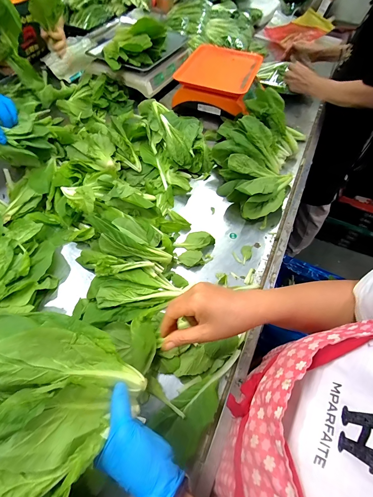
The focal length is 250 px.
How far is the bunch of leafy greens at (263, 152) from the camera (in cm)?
68.5
